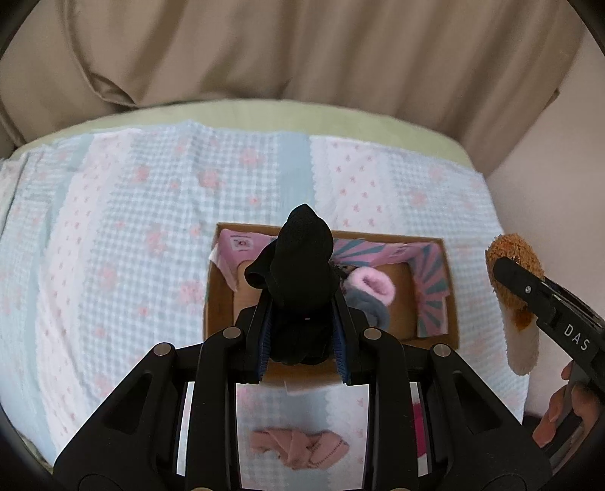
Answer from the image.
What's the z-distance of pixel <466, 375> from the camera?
0.047 m from the camera.
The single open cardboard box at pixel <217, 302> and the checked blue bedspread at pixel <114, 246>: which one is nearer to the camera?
That's the single open cardboard box.
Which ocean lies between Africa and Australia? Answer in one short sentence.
The Indian Ocean lies between Africa and Australia.
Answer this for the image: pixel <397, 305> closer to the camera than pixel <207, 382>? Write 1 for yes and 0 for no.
0
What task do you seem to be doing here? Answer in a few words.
Putting rolled-up fabric items in a box
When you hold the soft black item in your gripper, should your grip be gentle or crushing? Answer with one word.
Gentle
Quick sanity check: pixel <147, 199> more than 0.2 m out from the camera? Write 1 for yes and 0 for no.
1
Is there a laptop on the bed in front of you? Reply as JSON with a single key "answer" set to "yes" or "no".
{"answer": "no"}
